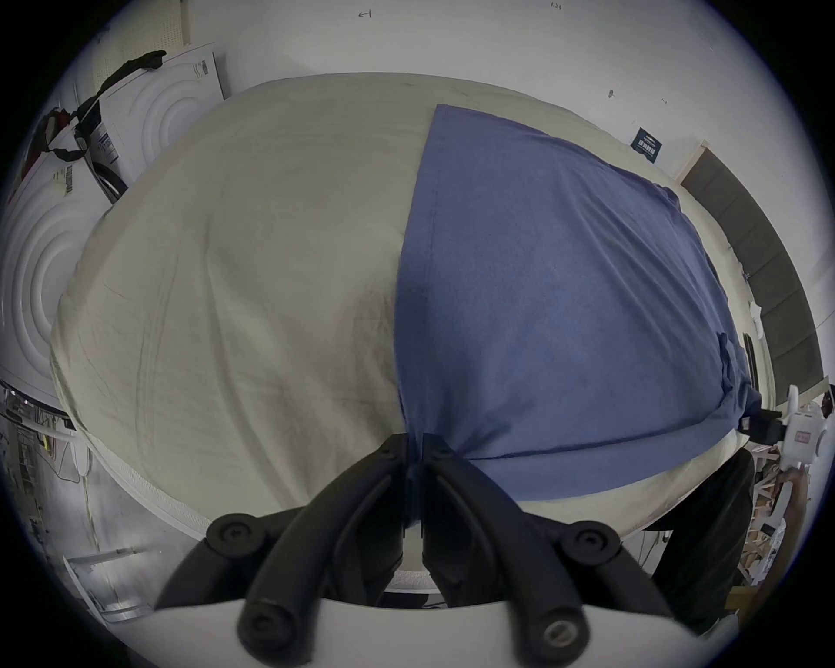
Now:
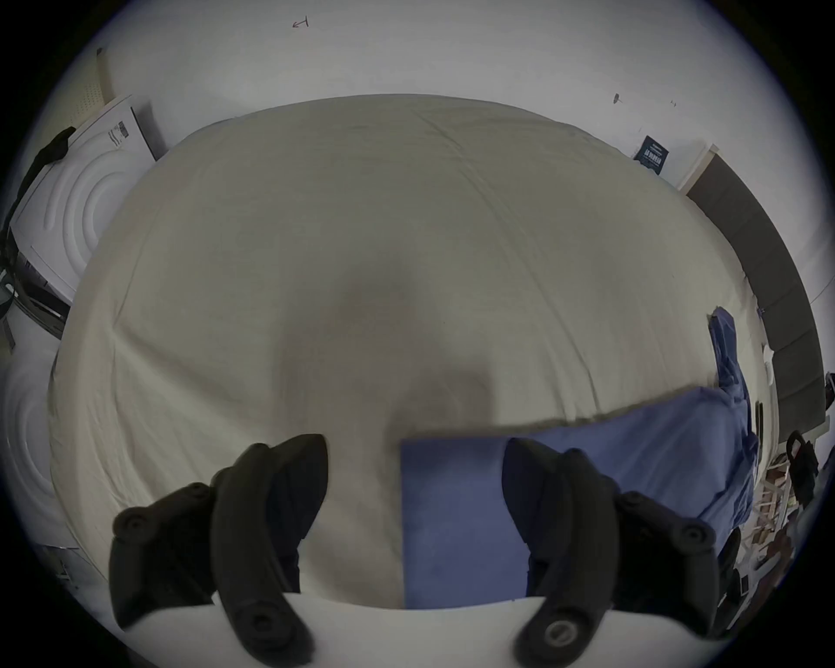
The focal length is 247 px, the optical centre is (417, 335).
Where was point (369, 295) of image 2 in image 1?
[420, 120]
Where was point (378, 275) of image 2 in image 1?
[425, 117]
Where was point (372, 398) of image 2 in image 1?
[420, 136]
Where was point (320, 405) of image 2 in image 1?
[394, 135]
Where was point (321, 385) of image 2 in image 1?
[396, 132]
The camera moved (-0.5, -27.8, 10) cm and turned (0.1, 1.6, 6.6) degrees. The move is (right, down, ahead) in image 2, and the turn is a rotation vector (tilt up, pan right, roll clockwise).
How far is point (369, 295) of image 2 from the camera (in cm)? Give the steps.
Match in image 1: (420, 120)
Lens distortion: too large to triangulate
Estimated depth ~ 16.5 cm
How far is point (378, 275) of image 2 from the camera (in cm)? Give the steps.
Match in image 1: (425, 117)
Lens distortion: too large to triangulate
Estimated depth ~ 17.2 cm
